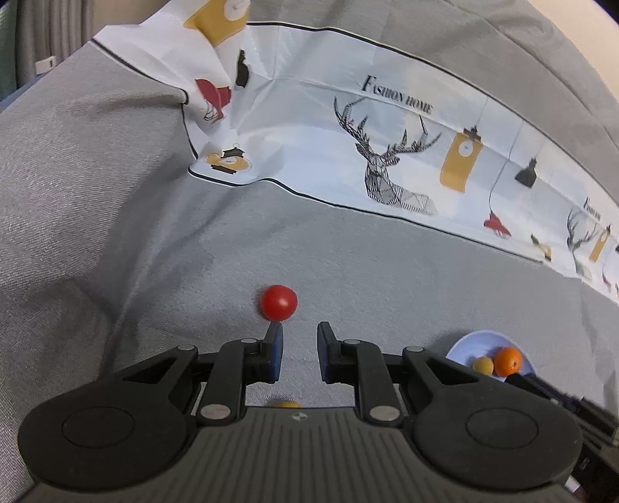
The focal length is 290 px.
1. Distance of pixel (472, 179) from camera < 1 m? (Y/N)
Y
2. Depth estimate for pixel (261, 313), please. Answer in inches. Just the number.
10
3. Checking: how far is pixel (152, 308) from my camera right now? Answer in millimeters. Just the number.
232
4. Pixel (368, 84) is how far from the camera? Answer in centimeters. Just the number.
37
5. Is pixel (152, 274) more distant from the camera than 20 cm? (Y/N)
Y
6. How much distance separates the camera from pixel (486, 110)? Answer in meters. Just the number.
0.38
